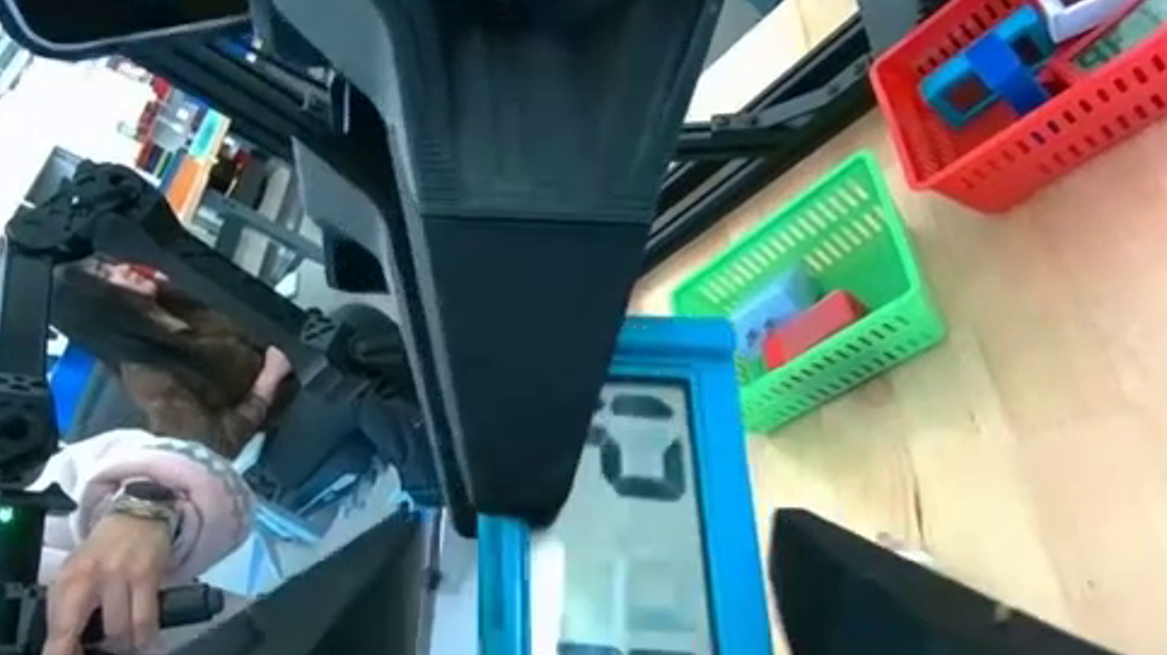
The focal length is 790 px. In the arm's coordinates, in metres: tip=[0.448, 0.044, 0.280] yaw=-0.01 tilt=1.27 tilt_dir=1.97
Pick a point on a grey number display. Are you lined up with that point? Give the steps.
Grey number display: pixel (639, 588)
Spot straight below the gripper: (608, 544)
Error right in the image ≈ 0.005 m
Error up in the image ≈ -0.009 m
Image right, in the arm's axes = (cos(yaw), sin(yaw)) = (cos(-0.01), sin(-0.01)) = (1.000, -0.010)
Image up, in the arm's axes = (-sin(yaw), cos(yaw)) = (0.010, 1.000)
Move = error right · image right + error up · image up = 0.005 · (1.000, -0.010) + (-0.009) · (0.010, 1.000) = (0.005, -0.009) m
Target = tip + move = (0.448, 0.044) + (0.005, -0.009) = (0.453, 0.035) m
Distance to move = √(0.005² + (-0.009)²) = 0.010 m
Lined up (within 0.02 m)? 0.010 < 0.02, so yes
